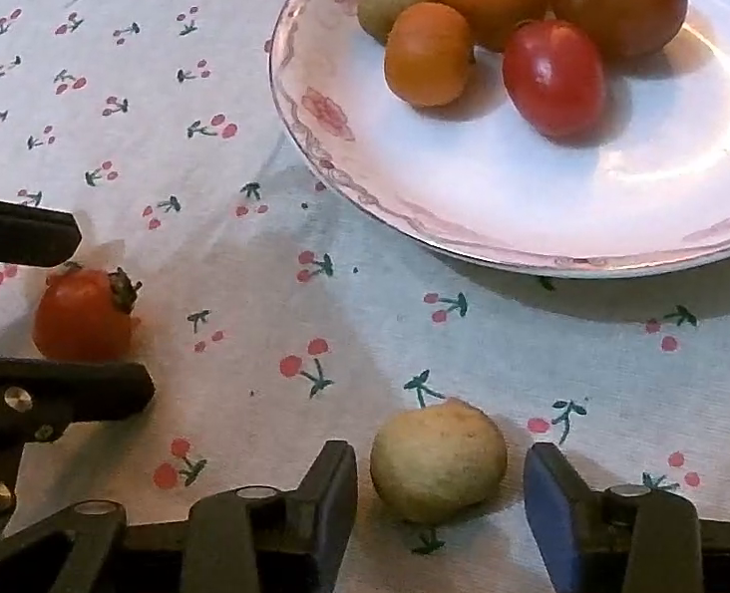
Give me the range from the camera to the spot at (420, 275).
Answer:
Somewhere near 20.0 cm.
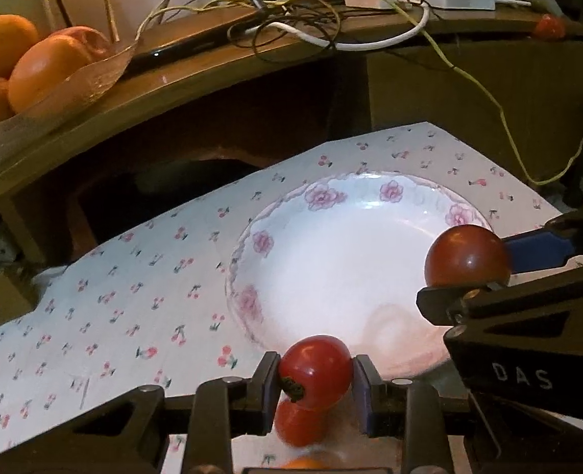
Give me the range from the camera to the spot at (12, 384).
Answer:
Somewhere near 25.2 cm.
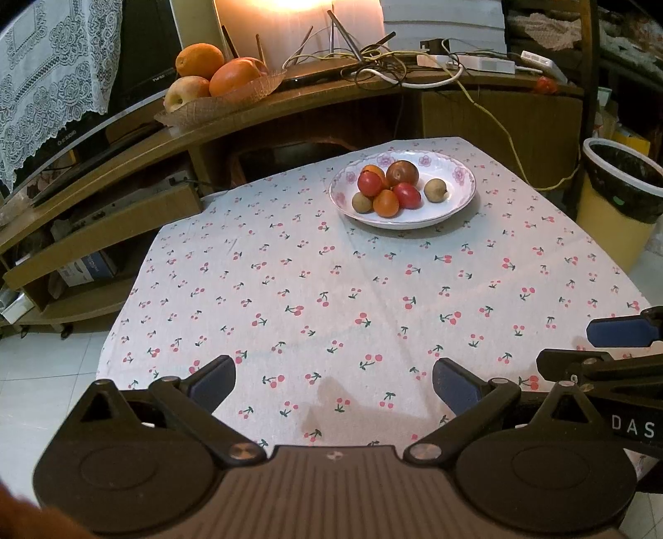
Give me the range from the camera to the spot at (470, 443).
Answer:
Somewhere near 6.2 cm.
